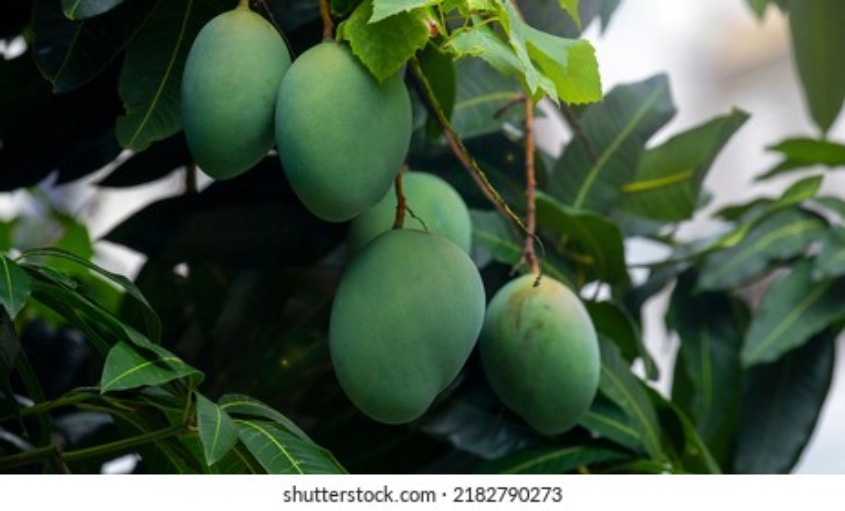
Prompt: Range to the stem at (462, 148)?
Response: about 1.140 metres

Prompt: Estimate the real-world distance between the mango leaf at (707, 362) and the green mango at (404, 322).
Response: about 0.514 metres

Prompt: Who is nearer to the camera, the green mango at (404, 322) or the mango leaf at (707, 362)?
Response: the green mango

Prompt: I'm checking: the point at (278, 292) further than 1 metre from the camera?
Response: yes

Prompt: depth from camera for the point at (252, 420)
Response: about 1.157 metres

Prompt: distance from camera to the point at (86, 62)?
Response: about 1.181 metres

